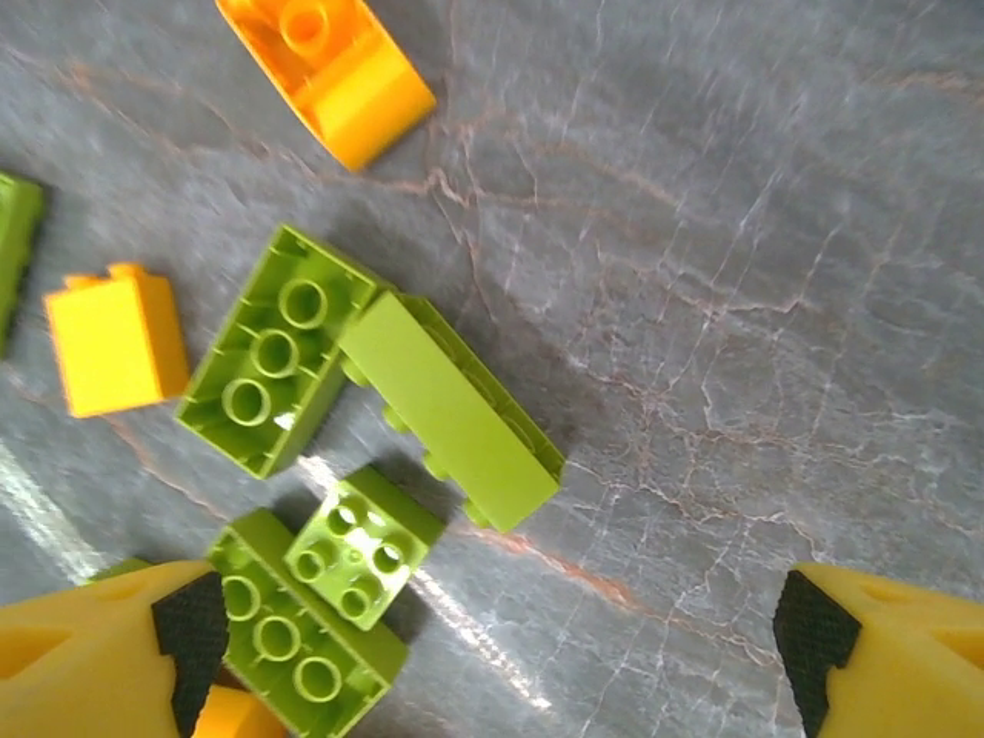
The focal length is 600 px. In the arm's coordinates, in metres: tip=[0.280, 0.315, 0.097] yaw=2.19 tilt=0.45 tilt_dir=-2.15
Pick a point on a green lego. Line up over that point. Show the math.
Green lego: at (357, 552)
Going straight down, the gripper lands at: (537, 502)
Gap right in the picture ≈ -0.052 m
Gap up in the picture ≈ -0.019 m
Picture right, in the arm's axes = (cos(yaw), sin(yaw)) = (cos(2.19), sin(2.19)) = (-0.580, 0.814)
Picture up, in the arm's axes = (-sin(yaw), cos(yaw)) = (-0.814, -0.580)
Move = gap right * picture right + gap up * picture up = -0.052 * (-0.580, 0.814) + (-0.019) * (-0.814, -0.580) = (0.046, -0.031) m
Goal = tip + move = (0.280, 0.315) + (0.046, -0.031) = (0.326, 0.284) m
Distance to move = sqrt(0.046^2 + (-0.031)^2) = 0.055 m
Lined up before the move (within 0.02 m)? 0.055 >= 0.02, so no
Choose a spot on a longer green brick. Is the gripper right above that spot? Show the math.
Longer green brick: at (265, 388)
Going straight down, the gripper lands at: (537, 502)
Gap right in the picture ≈ -0.076 m
Gap up in the picture ≈ 0.026 m
Picture right, in the arm's axes = (cos(yaw), sin(yaw)) = (cos(2.19), sin(2.19)) = (-0.580, 0.814)
Picture up, in the arm's axes = (-sin(yaw), cos(yaw)) = (-0.814, -0.580)
Move = gap right * picture right + gap up * picture up = -0.076 * (-0.580, 0.814) + 0.026 * (-0.814, -0.580) = (0.023, -0.077) m
Goal = tip + move = (0.280, 0.315) + (0.023, -0.077) = (0.303, 0.238) m
Distance to move = sqrt(0.023^2 + (-0.077)^2) = 0.080 m
Lined up (within 0.02 m)? 0.080 >= 0.02, so no
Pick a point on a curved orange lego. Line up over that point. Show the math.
Curved orange lego: at (326, 53)
Going straight down, the gripper lands at: (537, 502)
Gap right in the picture ≈ -0.057 m
Gap up in the picture ≈ 0.115 m
Picture right, in the arm's axes = (cos(yaw), sin(yaw)) = (cos(2.19), sin(2.19)) = (-0.580, 0.814)
Picture up, in the arm's axes = (-sin(yaw), cos(yaw)) = (-0.814, -0.580)
Move = gap right * picture right + gap up * picture up = -0.057 * (-0.580, 0.814) + 0.115 * (-0.814, -0.580) = (-0.061, -0.113) m
Goal = tip + move = (0.280, 0.315) + (-0.061, -0.113) = (0.219, 0.202) m
Distance to move = sqrt((-0.061)^2 + (-0.113)^2) = 0.128 m
Lined up before the move (within 0.02 m)? 0.128 >= 0.02, so no
